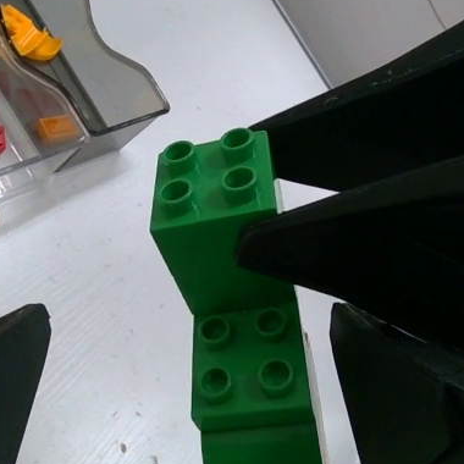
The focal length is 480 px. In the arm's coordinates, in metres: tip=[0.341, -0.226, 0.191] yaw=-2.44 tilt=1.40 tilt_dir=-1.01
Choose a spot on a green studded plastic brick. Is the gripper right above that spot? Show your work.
Green studded plastic brick: pixel (252, 384)
Going straight down, the gripper lands at: (186, 314)
Error right in the image ~ 0.003 m
Error up in the image ~ -0.026 m
Image right, in the arm's axes = (cos(yaw), sin(yaw)) = (cos(-2.44), sin(-2.44)) = (-0.764, -0.645)
Image up, in the arm's axes = (-sin(yaw), cos(yaw)) = (0.645, -0.764)
Move = error right * image right + error up * image up = 0.003 * (-0.764, -0.645) + (-0.026) * (0.645, -0.764) = (-0.019, 0.018) m
New position = tip + move = (0.341, -0.226) + (-0.019, 0.018) = (0.322, -0.208) m
Length of the move = sqrt((-0.019)**2 + 0.018**2) = 0.026 m
Lined up (within 0.02 m)? 0.026 >= 0.02, so no
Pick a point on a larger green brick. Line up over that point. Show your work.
Larger green brick: pixel (214, 187)
Going straight down, the gripper lands at: (186, 314)
Error right in the image ~ -0.020 m (measured parallel to the ground, though from here the point appears right of the landing spot)
Error up in the image ~ 0.017 m
Image right, in the arm's axes = (cos(yaw), sin(yaw)) = (cos(-2.44), sin(-2.44)) = (-0.764, -0.645)
Image up, in the arm's axes = (-sin(yaw), cos(yaw)) = (0.645, -0.764)
Move = error right * image right + error up * image up = -0.020 * (-0.764, -0.645) + 0.017 * (0.645, -0.764) = (0.026, 0.000) m
New position = tip + move = (0.341, -0.226) + (0.026, 0.000) = (0.367, -0.226) m
Length of the move = sqrt(0.026**2 + 0.000**2) = 0.026 m
Lined up to begin with (within 0.02 m)? 0.026 >= 0.02, so no
